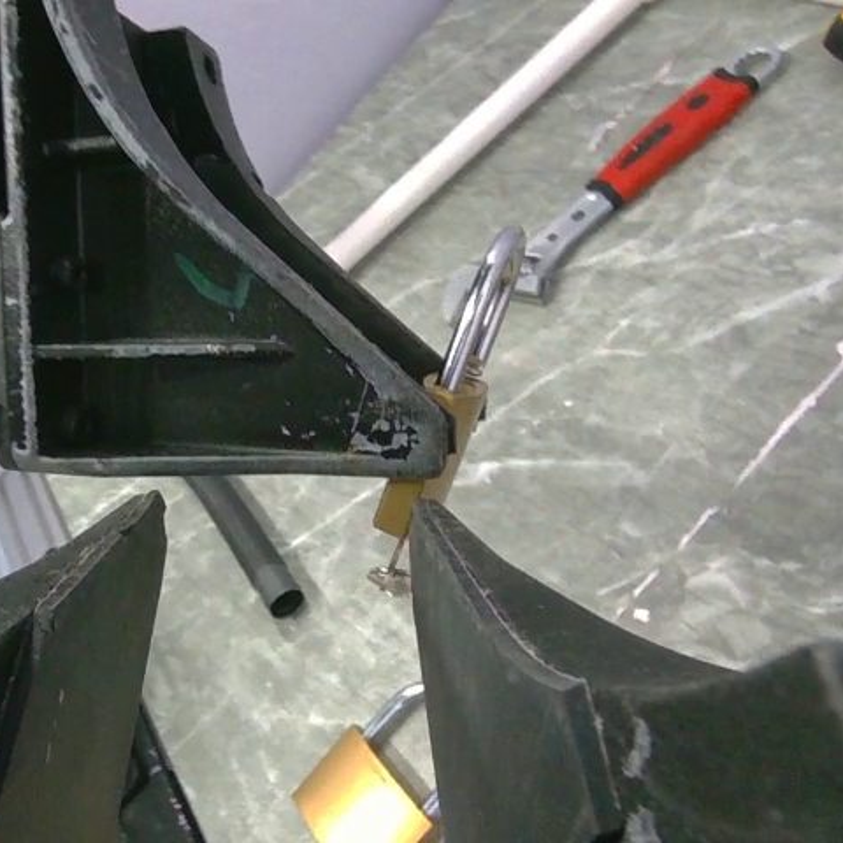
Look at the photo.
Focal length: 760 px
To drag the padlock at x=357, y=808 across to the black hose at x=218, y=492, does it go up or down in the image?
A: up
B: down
A: up
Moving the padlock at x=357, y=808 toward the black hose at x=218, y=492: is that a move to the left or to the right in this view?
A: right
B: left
B: left
